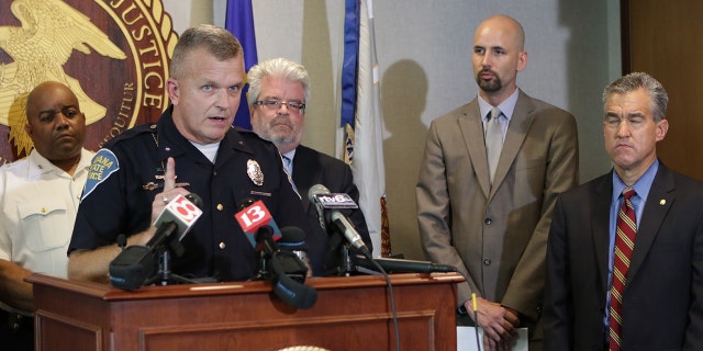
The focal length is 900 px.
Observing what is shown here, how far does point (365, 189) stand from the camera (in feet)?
14.7

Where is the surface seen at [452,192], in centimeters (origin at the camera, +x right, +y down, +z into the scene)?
(46, 8, 415)

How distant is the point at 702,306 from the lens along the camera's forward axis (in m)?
3.16

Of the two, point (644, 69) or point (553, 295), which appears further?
point (644, 69)

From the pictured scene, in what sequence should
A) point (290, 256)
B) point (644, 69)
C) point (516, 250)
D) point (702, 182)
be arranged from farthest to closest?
1. point (644, 69)
2. point (516, 250)
3. point (702, 182)
4. point (290, 256)

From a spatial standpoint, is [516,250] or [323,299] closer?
[323,299]

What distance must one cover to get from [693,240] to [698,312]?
0.26 meters

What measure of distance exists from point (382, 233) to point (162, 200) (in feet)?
8.03

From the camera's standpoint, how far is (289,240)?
219 centimetres

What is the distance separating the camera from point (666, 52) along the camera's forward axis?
4746mm

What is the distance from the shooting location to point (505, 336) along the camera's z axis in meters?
3.87

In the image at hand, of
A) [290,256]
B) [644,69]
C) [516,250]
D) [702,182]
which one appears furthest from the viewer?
[644,69]

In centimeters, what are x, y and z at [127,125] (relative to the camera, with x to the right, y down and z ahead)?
(-109, -24, 442)

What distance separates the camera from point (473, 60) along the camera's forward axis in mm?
4234

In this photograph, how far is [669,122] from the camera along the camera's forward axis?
15.3 ft

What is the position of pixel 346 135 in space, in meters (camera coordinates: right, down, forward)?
(-0.02, -0.20, 4.55)

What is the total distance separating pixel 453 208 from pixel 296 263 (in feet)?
7.15

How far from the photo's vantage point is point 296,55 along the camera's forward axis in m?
4.88

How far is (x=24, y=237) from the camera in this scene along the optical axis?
12.3ft

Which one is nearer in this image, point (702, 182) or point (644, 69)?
point (702, 182)

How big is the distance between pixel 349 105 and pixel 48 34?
4.89 feet

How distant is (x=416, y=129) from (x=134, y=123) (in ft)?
5.20

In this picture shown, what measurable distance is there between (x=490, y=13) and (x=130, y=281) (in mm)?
3716
